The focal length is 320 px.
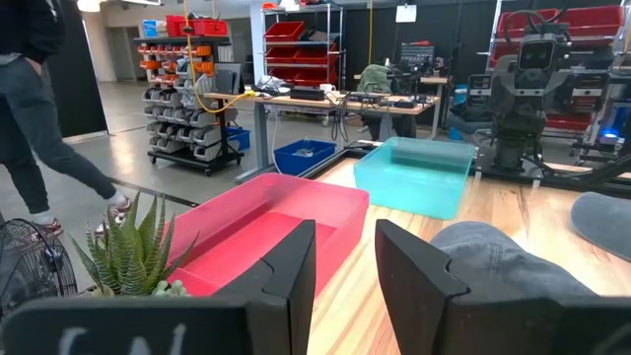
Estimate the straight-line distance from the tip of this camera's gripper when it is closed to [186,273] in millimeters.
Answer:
235

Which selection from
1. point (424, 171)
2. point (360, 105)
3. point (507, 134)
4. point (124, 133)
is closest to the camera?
point (507, 134)

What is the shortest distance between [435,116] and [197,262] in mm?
3541

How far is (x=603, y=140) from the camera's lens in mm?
3310

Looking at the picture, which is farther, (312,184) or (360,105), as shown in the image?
(360,105)

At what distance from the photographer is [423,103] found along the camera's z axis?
214.9cm

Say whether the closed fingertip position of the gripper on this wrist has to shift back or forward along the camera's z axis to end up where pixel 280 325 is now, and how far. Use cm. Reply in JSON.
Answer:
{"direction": "back", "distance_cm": 5.5}

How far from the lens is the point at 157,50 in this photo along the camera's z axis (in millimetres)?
2995

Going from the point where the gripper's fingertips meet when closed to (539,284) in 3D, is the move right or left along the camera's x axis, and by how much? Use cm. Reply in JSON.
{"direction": "right", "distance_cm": 20.0}

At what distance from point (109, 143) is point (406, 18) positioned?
4.175 m

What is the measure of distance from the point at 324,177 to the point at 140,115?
540.2cm

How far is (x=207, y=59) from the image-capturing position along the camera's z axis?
2787 mm

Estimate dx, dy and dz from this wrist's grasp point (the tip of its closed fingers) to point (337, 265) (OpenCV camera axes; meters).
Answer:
(0.014, 0.086, 0.286)

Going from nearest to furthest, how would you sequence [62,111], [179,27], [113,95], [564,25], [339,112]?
[564,25] < [339,112] < [179,27] < [62,111] < [113,95]

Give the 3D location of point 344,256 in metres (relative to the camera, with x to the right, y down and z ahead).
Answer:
(0.034, 0.099, 0.414)

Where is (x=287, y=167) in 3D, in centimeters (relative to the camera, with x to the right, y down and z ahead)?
(-30.0, -13.3, 311.7)

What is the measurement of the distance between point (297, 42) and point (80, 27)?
2.839 metres

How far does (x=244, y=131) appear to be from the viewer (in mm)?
3611

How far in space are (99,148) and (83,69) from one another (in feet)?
3.682

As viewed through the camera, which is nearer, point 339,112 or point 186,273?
point 186,273

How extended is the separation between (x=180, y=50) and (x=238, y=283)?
318.0cm

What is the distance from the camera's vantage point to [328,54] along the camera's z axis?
4.671 m

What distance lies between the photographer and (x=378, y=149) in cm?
69.4

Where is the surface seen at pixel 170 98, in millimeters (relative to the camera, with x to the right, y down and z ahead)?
(-1428, -796, 3059)

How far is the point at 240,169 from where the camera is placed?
3326 mm

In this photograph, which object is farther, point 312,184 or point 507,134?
point 507,134

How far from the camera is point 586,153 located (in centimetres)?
343.6
